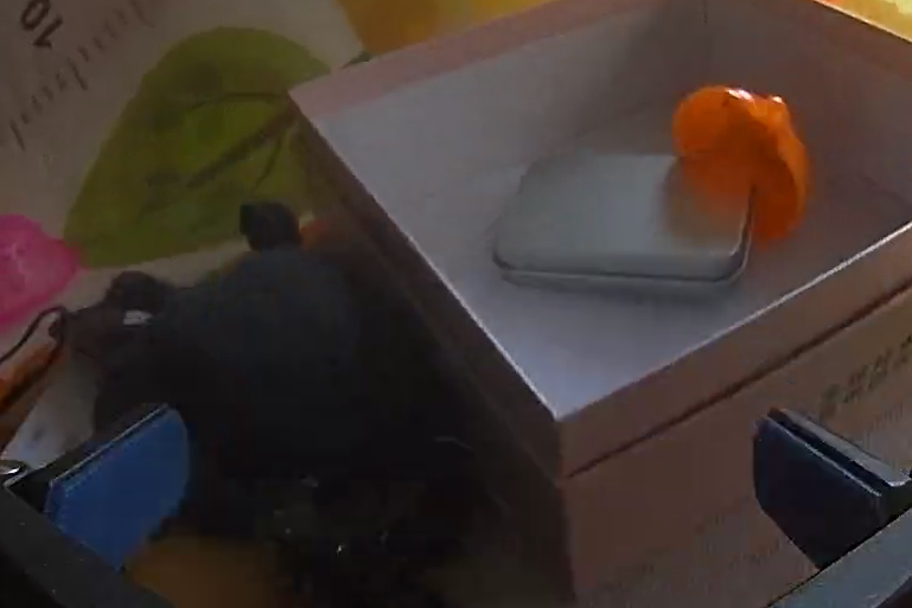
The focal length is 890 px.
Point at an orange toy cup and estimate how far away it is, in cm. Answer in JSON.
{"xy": [744, 157], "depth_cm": 31.5}
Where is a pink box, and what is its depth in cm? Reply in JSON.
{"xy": [807, 365], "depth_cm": 19.9}
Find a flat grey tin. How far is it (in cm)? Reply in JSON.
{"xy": [618, 230], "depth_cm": 30.8}
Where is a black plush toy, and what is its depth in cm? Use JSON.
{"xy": [275, 365], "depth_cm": 21.2}
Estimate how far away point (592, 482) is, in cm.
18.1
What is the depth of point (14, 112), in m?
0.45
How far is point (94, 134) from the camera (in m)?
0.45
